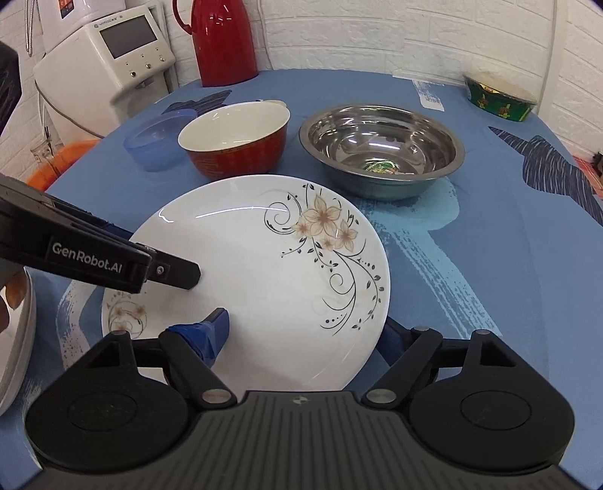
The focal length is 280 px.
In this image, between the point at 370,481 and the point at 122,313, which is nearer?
the point at 370,481

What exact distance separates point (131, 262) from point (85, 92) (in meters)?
0.750

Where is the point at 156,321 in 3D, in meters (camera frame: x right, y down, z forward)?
(-0.086, 0.045, 0.148)

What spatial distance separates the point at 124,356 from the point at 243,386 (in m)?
0.077

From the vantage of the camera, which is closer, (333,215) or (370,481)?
(370,481)

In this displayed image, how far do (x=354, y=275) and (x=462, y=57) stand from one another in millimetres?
606

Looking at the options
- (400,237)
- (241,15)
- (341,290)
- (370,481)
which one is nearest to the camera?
(370,481)

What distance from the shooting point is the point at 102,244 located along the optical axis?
90mm

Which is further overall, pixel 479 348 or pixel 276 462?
pixel 479 348

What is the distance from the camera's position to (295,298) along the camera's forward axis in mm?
158

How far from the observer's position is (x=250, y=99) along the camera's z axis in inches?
17.40

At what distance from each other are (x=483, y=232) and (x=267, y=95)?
0.417m

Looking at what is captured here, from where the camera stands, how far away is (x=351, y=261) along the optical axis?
6.17 inches

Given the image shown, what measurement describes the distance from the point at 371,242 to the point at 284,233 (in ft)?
0.198

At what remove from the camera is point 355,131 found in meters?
0.270

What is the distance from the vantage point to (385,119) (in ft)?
0.867

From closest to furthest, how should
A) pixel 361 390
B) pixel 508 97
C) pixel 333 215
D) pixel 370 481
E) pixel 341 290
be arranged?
pixel 370 481 < pixel 361 390 < pixel 341 290 < pixel 333 215 < pixel 508 97

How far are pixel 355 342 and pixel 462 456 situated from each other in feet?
0.301

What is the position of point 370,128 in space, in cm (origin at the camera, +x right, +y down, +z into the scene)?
(7.2, -12.2, 26.8)

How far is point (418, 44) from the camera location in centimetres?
45.3

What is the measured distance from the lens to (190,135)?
0.255 meters

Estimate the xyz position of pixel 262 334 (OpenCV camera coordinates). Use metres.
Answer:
(-0.021, 0.048, 0.147)

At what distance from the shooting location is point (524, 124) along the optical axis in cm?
36.5
